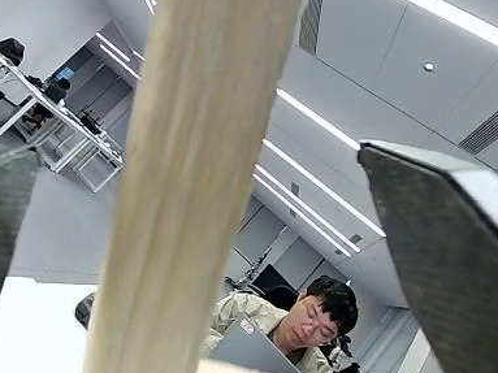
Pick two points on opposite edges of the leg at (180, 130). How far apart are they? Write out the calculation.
Real size ≈ 2.4 cm
Endpoints: (130, 120), (260, 146)
Apparent size = √((260 - 130)² + (146 - 120)²) = 133 px
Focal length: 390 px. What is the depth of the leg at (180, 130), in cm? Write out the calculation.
Depth = focal length · real size / apparent size = 390 · 2.4 / 133 = 7.0 cm
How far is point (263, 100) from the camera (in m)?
0.07
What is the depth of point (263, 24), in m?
0.07
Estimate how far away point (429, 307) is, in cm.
7.4
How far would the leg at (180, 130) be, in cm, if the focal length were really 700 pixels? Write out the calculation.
Depth = focal length · real size / apparent size = 700 · 2.4 / 133 = 12.6 cm
